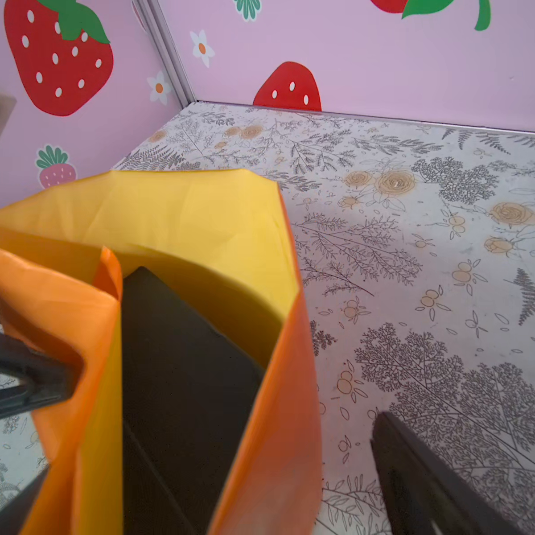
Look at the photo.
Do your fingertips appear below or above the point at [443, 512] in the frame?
Above
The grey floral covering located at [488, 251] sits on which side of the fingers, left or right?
Right
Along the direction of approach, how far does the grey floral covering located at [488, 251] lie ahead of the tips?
Approx. 17.6 centimetres
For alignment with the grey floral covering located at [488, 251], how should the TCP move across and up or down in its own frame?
20.8 centimetres right, 2.1 centimetres down
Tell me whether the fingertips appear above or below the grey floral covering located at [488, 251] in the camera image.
Below
